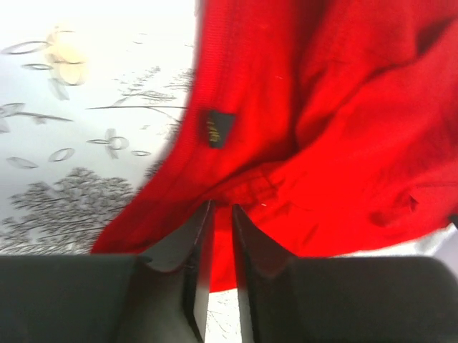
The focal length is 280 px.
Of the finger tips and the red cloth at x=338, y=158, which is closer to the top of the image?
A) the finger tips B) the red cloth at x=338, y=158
B) the red cloth at x=338, y=158

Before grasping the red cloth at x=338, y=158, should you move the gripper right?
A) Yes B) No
A) Yes

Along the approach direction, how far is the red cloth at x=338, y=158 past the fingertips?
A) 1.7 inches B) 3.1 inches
A) 1.7 inches

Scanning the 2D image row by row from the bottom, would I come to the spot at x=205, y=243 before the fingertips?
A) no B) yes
B) yes

